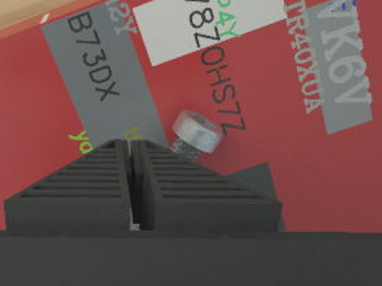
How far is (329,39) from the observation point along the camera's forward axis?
0.616 ft

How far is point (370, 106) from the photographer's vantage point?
0.670ft

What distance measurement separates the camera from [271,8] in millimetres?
178

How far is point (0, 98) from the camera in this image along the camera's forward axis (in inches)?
6.74

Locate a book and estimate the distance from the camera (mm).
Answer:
[205, 44], 179 mm

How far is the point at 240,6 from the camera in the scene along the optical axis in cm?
17.5

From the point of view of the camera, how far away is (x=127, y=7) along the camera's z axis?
16.6 cm

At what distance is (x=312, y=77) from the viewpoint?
0.193 metres

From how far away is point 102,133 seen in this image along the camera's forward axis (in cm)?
18.6
